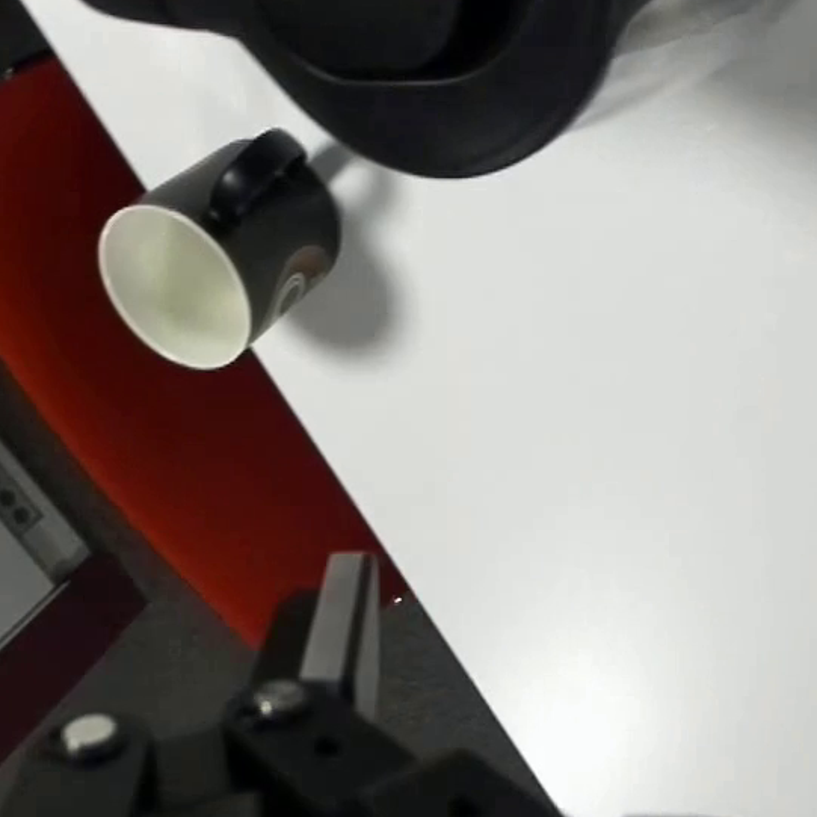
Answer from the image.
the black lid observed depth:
21.6 cm.
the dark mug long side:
12.6 cm.
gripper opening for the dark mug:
8.2 cm.
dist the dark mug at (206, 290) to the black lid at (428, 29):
35.4 cm.
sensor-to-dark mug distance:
54.6 cm.
